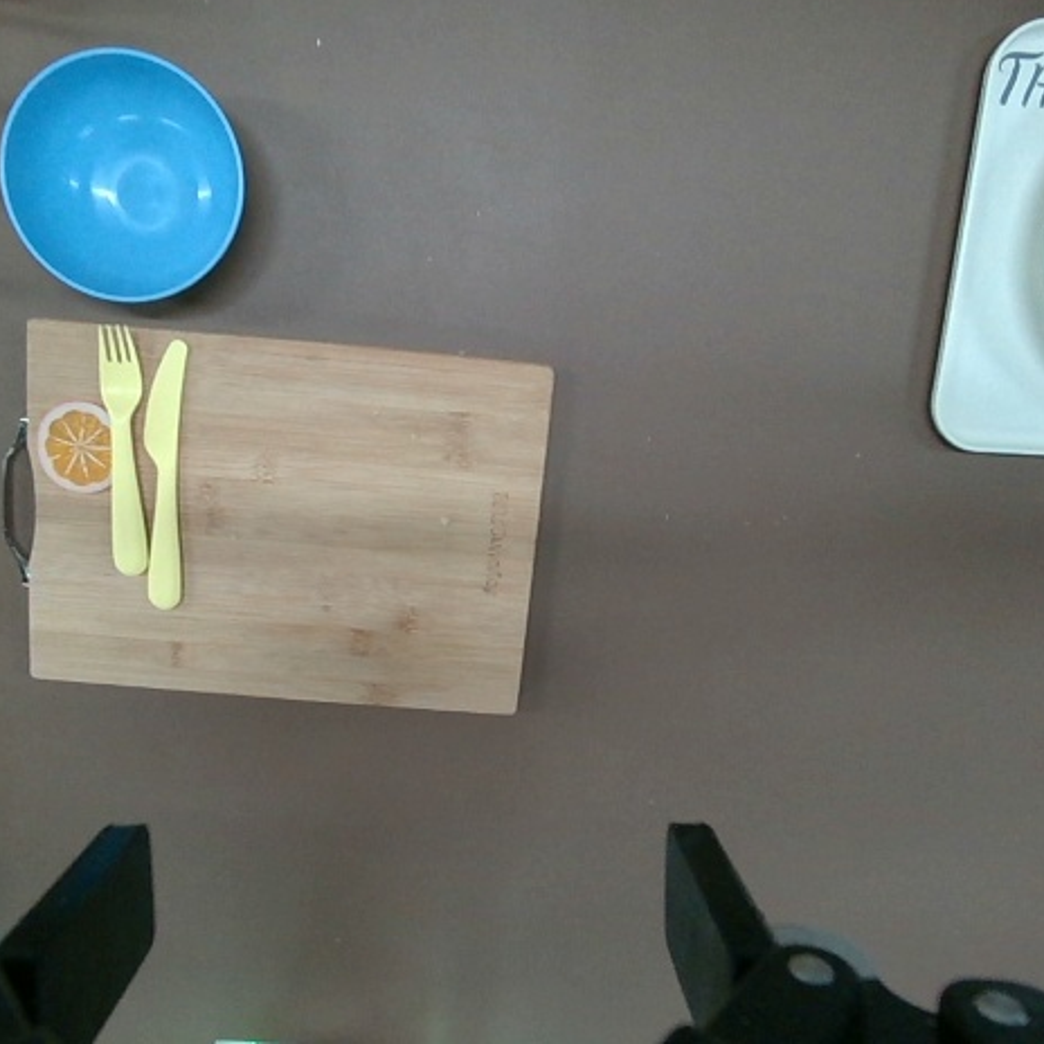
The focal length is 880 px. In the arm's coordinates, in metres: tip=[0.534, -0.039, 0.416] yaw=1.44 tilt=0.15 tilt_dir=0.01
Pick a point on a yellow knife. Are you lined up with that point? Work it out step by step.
Yellow knife: pixel (160, 419)
Spot straight below the gripper: (435, 461)
Error right in the picture ≈ -0.172 m
Error up in the picture ≈ 0.032 m
Picture right, in the arm's axes = (cos(yaw), sin(yaw)) = (cos(1.44), sin(1.44)) = (0.130, 0.991)
Picture up, in the arm's axes = (-sin(yaw), cos(yaw)) = (-0.991, 0.130)
Move = error right × picture right + error up × picture up = -0.172 × (0.130, 0.991) + 0.032 × (-0.991, 0.130) = (-0.054, -0.166) m
New position = tip + move = (0.534, -0.039) + (-0.054, -0.166) = (0.480, -0.205) m
Distance to move = √((-0.054)² + (-0.166)²) = 0.175 m
Lined up (within 0.02 m)? 0.175 ≥ 0.02, so no
